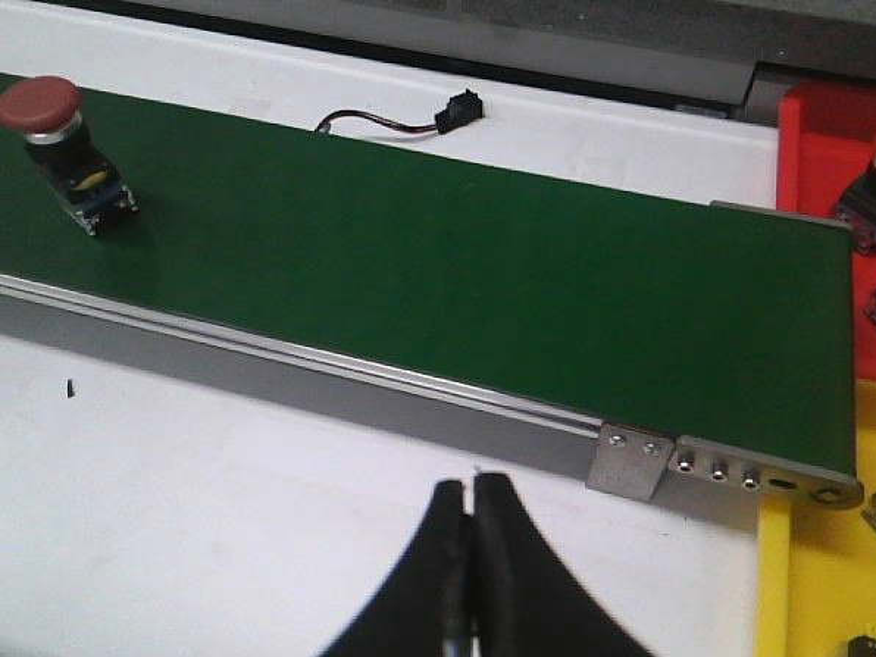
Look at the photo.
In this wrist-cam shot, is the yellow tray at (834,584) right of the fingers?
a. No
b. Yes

b

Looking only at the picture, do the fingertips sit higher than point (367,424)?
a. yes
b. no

b

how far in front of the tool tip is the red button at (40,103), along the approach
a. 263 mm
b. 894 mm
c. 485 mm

a

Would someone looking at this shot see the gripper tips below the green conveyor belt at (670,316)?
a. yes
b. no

a

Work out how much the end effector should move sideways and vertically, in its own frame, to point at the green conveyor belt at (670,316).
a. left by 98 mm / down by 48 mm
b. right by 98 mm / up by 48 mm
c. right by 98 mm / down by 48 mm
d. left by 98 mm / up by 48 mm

c

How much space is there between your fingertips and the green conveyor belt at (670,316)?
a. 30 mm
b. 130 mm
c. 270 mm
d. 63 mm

c

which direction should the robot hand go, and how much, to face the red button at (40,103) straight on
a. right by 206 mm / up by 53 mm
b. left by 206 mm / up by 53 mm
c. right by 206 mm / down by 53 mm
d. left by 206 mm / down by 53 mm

b

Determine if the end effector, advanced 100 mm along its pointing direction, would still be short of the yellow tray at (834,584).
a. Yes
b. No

a

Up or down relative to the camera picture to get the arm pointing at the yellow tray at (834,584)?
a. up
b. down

b

